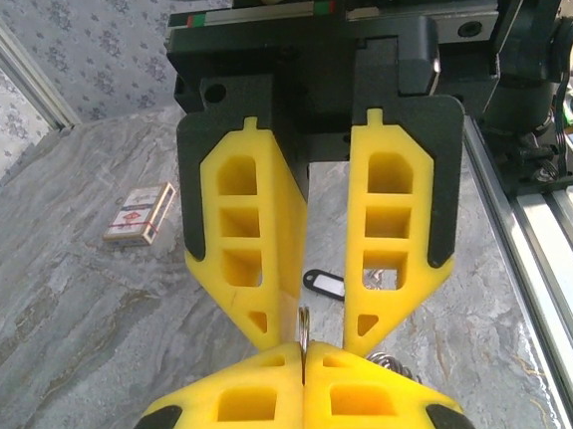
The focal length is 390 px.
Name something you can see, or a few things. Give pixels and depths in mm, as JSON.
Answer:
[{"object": "black key tag", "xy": [323, 284], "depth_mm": 347}]

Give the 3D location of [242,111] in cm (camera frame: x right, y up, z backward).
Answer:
(-1.1, 2.7, -10.2)

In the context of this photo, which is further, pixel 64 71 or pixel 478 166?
pixel 64 71

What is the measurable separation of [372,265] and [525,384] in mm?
228

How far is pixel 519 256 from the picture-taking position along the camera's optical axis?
1.036ft

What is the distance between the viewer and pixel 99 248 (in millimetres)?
476

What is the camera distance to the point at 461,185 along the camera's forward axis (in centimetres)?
38.4

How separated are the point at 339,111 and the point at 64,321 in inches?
15.97

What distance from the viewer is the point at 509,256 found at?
1.053 feet

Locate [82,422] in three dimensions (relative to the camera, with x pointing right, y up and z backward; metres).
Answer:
(-0.171, -0.175, -0.326)

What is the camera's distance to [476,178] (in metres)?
0.386

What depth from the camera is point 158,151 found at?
0.592 metres

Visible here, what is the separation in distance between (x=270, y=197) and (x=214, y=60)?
4.1 cm

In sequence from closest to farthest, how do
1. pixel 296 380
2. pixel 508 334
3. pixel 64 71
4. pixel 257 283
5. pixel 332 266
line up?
pixel 296 380, pixel 257 283, pixel 508 334, pixel 332 266, pixel 64 71

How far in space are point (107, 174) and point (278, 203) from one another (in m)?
0.555

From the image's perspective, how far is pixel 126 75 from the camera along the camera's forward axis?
2.487ft

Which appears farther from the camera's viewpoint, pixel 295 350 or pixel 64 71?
pixel 64 71

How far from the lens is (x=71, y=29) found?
2.299 feet
